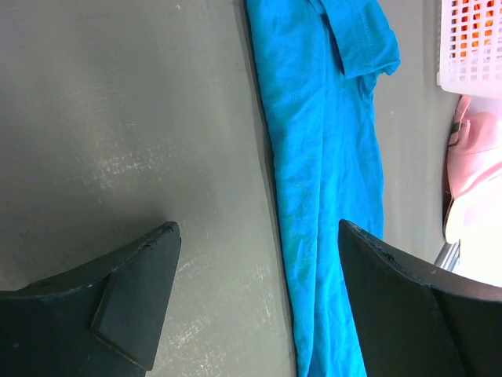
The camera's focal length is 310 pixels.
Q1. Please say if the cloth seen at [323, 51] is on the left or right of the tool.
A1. Right.

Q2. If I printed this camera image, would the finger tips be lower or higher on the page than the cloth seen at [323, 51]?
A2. Lower.

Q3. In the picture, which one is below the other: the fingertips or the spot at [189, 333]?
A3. The spot at [189, 333].

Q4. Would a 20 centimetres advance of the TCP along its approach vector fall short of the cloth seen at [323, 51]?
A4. No.

